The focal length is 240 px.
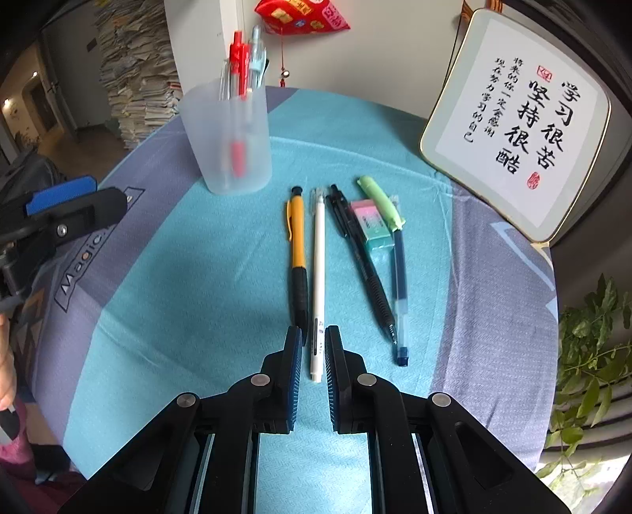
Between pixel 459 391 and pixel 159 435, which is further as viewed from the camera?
pixel 459 391

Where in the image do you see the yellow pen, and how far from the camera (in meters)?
(297,245), 0.178 meters

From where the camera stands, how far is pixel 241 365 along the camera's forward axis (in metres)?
0.140

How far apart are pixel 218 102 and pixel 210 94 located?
6.2 centimetres

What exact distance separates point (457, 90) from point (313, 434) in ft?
1.106

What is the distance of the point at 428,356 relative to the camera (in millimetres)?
144

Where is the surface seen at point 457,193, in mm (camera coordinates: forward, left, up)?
(217, -152, 81)

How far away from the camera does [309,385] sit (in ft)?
0.446

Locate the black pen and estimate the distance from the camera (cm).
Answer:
[362,261], 17.2 cm

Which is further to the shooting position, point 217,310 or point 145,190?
point 145,190

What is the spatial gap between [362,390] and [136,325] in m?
0.168

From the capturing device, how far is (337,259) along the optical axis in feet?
0.588

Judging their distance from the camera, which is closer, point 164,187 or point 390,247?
point 390,247

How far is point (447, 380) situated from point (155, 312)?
216mm

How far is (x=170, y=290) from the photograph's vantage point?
0.535 feet

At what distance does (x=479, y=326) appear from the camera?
0.500 feet

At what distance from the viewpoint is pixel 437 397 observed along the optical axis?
6.4cm

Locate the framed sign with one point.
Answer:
(514, 119)

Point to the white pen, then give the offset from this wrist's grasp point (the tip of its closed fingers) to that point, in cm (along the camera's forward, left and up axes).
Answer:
(318, 277), offset (3.9, -0.2, 3.2)

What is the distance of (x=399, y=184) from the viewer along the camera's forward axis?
21.9 cm

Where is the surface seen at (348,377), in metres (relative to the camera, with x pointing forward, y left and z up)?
(0.079, -0.012, -0.037)

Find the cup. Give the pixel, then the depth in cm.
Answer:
(229, 138), 15.6 cm
